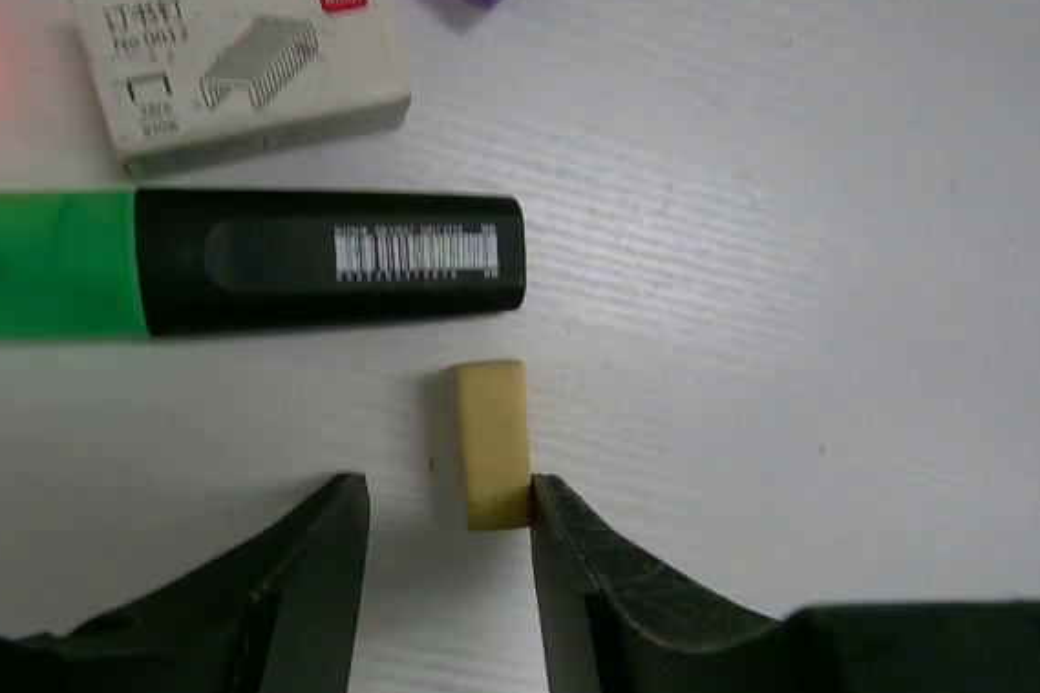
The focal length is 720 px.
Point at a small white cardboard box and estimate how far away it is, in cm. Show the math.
Position in the image: (222, 59)
Opposite edges: (95, 83), (391, 24)
Span in pixels = √((391 - 95)² + (83 - 24)²) = 302 px
Physical span ≈ 5.3 cm
Distance from the camera = focal length · physical span / span in pixels = 720 · 5.3 / 302 = 12.6 cm
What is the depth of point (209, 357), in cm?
14.4
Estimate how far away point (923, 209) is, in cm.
17.6
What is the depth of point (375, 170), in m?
0.15
